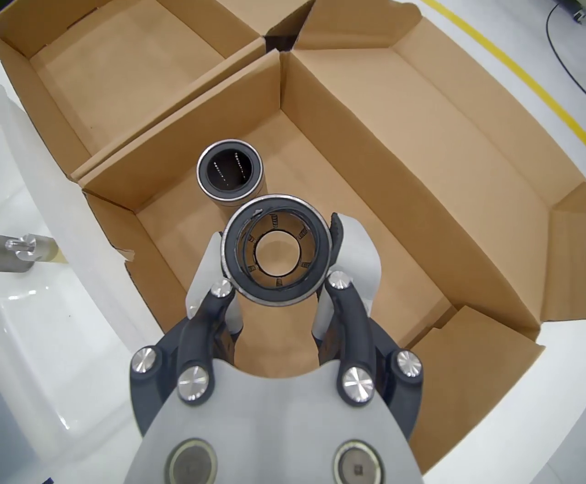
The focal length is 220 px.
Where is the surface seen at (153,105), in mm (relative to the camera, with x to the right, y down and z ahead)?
(-161, -154, 257)

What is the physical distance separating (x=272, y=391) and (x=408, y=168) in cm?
17.9

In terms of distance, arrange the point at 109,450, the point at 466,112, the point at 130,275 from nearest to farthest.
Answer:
1. the point at 130,275
2. the point at 109,450
3. the point at 466,112

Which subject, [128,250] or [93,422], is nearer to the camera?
[128,250]

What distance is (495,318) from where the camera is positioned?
0.178 m

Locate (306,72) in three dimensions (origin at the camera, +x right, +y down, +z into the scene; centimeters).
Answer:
(1.8, -14.6, 19.4)

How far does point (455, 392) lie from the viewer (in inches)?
6.10

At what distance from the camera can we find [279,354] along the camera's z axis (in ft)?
0.677

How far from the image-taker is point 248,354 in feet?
0.676

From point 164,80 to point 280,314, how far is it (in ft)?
1.018

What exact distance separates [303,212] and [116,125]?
0.929 feet

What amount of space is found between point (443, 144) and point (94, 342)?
0.402 m

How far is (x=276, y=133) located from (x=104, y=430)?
1.165 feet

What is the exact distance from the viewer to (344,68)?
0.211m

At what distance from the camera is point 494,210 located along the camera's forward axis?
0.186 meters

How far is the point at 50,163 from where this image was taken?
0.168m

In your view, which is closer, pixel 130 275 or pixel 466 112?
pixel 130 275

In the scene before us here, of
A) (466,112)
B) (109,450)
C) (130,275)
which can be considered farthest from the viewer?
(466,112)

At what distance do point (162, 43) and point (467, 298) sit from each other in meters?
0.465

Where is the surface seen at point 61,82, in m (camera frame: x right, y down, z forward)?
(-0.305, -0.204, 0.267)

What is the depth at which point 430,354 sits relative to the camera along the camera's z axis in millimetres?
186

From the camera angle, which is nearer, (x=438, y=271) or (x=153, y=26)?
(x=438, y=271)

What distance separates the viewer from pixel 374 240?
0.227 meters
